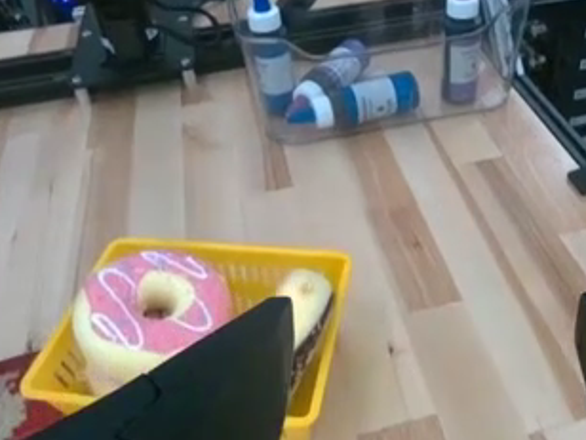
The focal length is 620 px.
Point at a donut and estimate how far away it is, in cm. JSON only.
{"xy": [151, 303], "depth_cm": 34.2}
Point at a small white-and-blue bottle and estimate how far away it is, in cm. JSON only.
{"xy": [271, 48], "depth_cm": 50.8}
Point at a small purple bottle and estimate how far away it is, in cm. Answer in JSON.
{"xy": [461, 67], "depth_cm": 56.2}
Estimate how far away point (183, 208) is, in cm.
49.7
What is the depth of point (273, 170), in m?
0.530
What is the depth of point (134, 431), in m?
0.060
